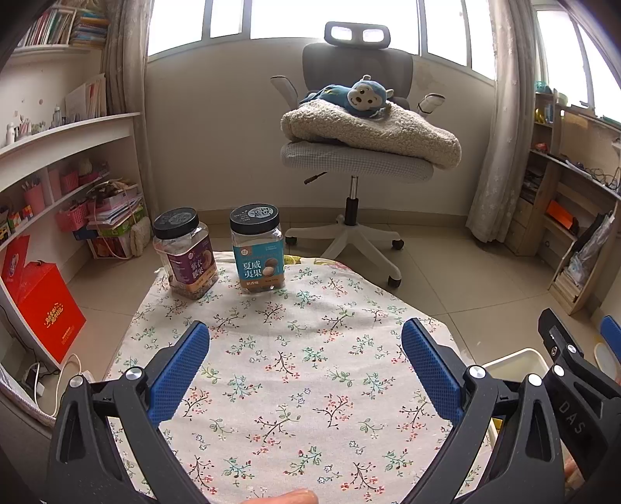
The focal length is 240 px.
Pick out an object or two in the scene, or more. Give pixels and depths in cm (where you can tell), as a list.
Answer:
- grey office chair [355, 163]: 61.7 cm
- blue-label jar [258, 248]: 42.3 cm
- purple-label jar [188, 254]: 40.4 cm
- floral tablecloth [295, 349]: 37.0 cm
- blue toy monkey [359, 95]: 57.1 cm
- red box [42, 306]

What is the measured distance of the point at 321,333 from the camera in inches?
15.66

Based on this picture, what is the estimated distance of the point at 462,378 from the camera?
0.064m

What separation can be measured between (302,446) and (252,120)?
4.155 feet

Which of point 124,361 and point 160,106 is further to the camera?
point 160,106

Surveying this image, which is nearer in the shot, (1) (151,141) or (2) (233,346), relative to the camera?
(2) (233,346)

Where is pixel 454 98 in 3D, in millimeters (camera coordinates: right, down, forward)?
(880, -936, 974)

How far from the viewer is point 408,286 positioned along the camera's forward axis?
2.985ft

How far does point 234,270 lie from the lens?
53.3 cm

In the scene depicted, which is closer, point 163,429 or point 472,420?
point 472,420

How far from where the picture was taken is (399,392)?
0.968 feet

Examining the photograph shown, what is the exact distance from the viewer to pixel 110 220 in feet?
2.752

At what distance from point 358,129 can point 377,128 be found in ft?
0.181

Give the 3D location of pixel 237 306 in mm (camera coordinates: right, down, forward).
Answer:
(-132, 95, 442)

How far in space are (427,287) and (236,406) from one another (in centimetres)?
87.2

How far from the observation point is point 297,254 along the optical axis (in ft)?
3.599

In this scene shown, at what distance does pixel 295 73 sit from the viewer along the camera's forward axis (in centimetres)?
93.1

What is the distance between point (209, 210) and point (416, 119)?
1.161m
